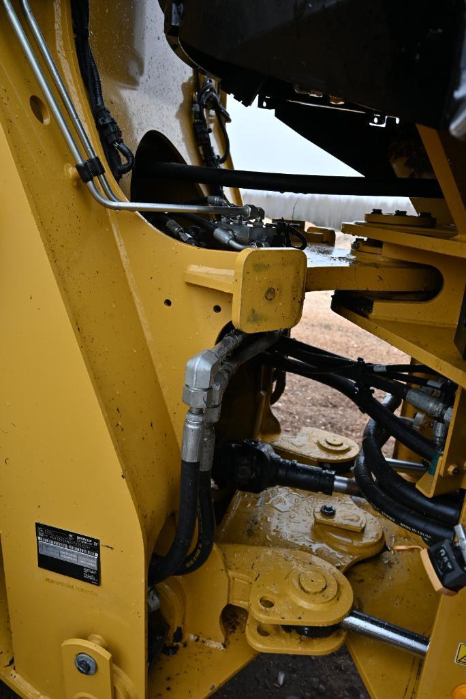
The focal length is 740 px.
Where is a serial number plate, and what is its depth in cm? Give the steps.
Position in the image: (69, 554)
Endpoints: (35, 534), (100, 571)
Size in the image = √((100 - 35)² + (571 - 534)²) = 75 px
Real size ≈ 15.6 cm
Distance from the camera = focal length · real size / size in the image = 740 · 15.6 / 75 = 153.9 cm
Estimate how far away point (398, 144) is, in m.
2.086
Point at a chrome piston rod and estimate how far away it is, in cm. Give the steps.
Position in the image: (385, 633)
Endpoints: (345, 618), (428, 647)
Size in the image = √((428 - 345)² + (647 - 618)²) = 88 px
Real size ≈ 20.4 cm
Distance from the camera = focal length · real size / size in the image = 740 · 20.4 / 88 = 171.5 cm
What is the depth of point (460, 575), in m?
1.396
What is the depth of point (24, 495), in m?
1.560
